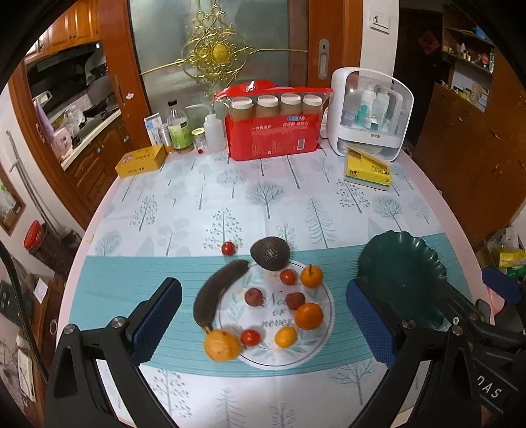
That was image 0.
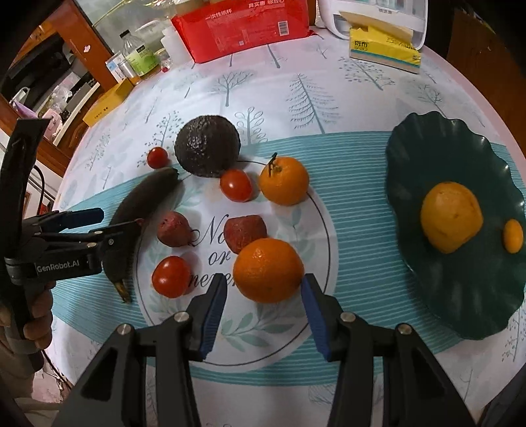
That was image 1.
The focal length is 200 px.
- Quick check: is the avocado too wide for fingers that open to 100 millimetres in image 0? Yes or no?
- No
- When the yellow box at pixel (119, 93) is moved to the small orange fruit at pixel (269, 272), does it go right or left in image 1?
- Right
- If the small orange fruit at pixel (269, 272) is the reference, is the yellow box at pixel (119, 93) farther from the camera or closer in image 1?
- Farther
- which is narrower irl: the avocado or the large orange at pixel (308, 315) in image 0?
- The large orange
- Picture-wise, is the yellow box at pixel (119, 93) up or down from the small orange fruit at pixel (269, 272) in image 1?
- Up
